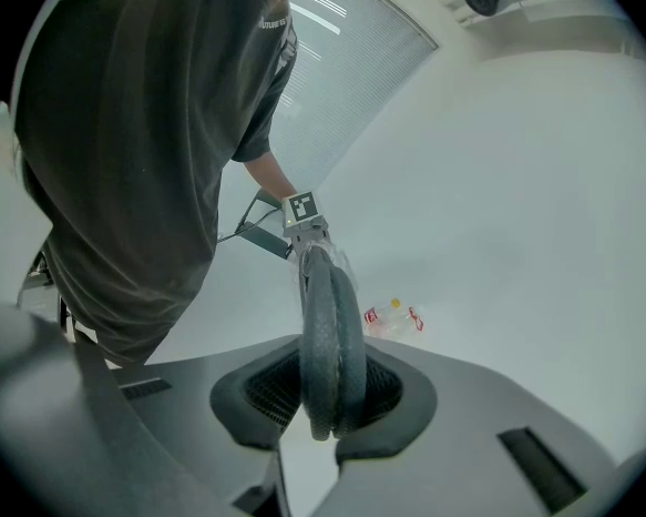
Query: How far does the surface at column 413, row 341 sit from the surface at column 282, row 384 in metres? Digits only.
Result: 0.467
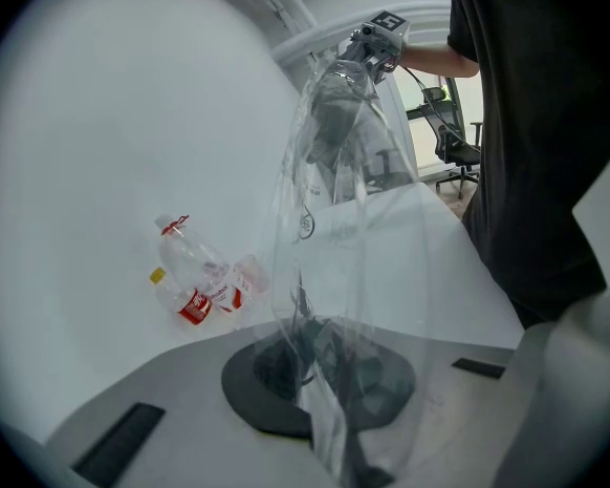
Query: How far does the surface at column 209, row 333 sit from the surface at column 428, row 173 in metres? Digits only.
Result: 2.741
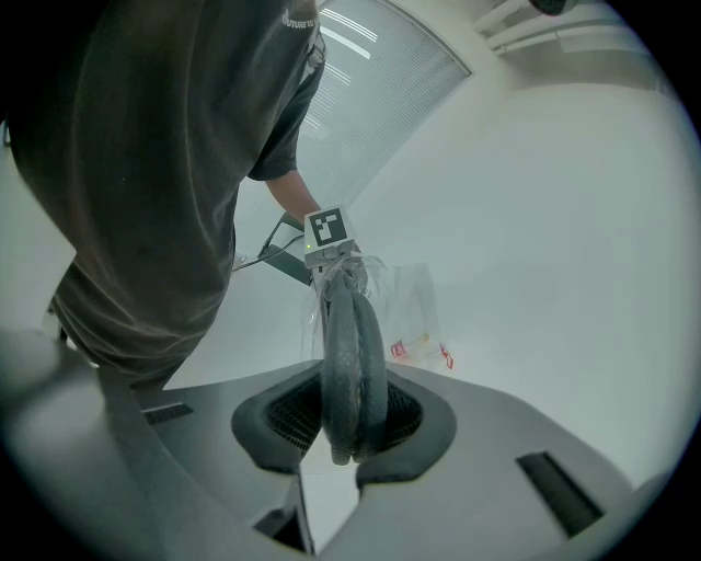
Query: How far does the surface at column 218, row 334 sit from the surface at column 423, row 149 in metres? Digits only.
Result: 1.346
